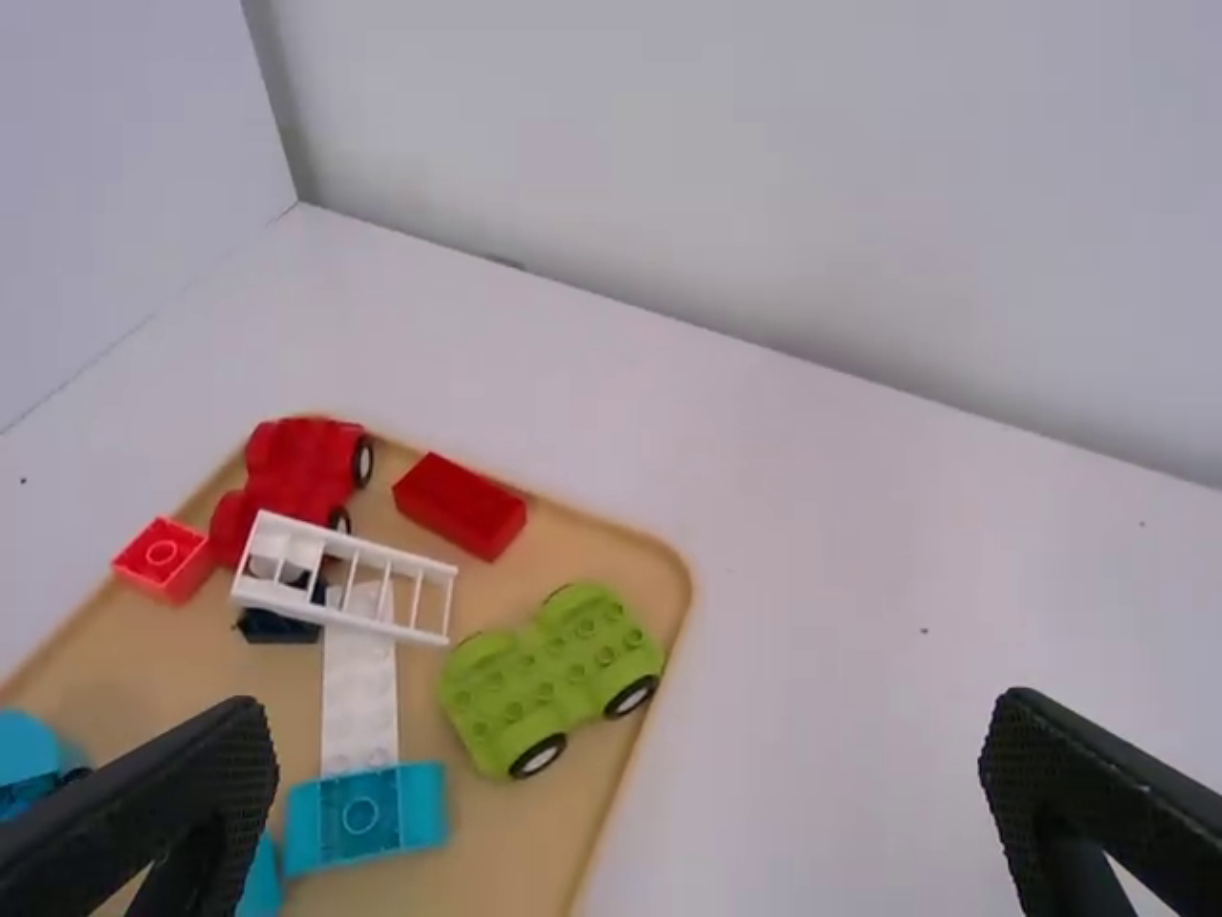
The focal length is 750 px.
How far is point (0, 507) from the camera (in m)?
0.394
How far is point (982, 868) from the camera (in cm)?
31.8
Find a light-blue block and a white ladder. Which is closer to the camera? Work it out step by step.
Light-blue block: at (405, 810), depth: about 29.1 cm
White ladder: at (424, 604), depth: about 36.8 cm
Comparison: 29.1 < 36.8
Closer: light-blue block
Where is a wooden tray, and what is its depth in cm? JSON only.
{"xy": [556, 818], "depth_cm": 31.5}
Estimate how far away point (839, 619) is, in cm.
39.1
